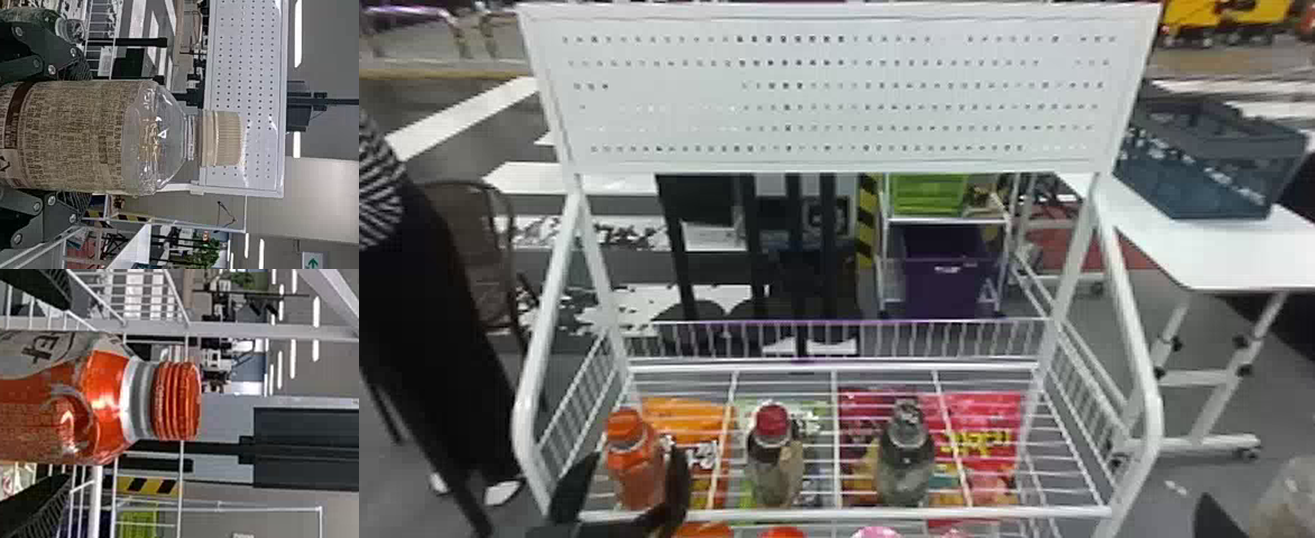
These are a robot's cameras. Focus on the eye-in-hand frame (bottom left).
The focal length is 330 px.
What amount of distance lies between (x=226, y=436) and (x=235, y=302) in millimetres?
7465

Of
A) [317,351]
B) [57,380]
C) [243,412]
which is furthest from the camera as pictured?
[317,351]

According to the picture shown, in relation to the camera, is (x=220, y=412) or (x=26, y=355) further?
(x=220, y=412)

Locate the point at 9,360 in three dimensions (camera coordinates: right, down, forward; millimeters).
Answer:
(-71, -18, 140)

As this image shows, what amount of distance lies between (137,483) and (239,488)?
62.6 cm

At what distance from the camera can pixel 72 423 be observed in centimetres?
13.7

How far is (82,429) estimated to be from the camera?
13.8 cm

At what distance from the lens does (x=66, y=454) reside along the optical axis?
0.144 meters

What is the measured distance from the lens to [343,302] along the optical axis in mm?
241

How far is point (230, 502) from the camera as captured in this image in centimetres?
185.2

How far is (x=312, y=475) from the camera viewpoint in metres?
1.280

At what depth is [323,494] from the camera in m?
1.862

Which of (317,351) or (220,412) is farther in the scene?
(317,351)

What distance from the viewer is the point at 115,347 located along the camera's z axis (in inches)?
5.86

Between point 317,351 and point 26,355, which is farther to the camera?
point 317,351

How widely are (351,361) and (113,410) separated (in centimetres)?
450.4

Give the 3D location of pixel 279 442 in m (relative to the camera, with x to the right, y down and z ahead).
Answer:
(0.409, 0.158, 1.300)

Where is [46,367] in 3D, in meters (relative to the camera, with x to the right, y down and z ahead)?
(-0.054, -0.015, 0.136)

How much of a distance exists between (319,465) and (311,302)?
5.722 meters

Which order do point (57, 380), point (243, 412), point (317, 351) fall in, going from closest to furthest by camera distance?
point (57, 380) < point (243, 412) < point (317, 351)

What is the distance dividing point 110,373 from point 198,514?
1.982m

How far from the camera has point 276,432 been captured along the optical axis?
1.322 metres

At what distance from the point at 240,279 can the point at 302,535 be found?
9073mm
